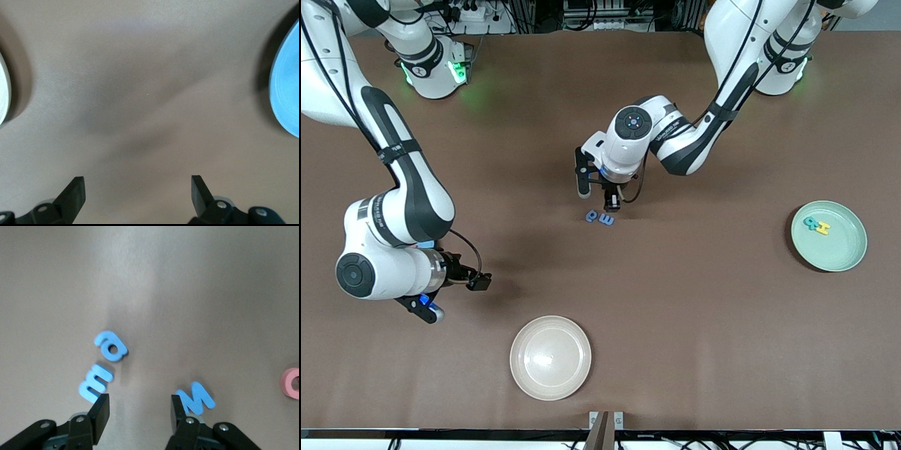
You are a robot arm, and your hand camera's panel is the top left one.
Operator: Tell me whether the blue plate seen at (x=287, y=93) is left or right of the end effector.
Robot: right
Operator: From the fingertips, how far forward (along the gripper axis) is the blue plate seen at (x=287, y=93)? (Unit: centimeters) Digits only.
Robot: 6.5
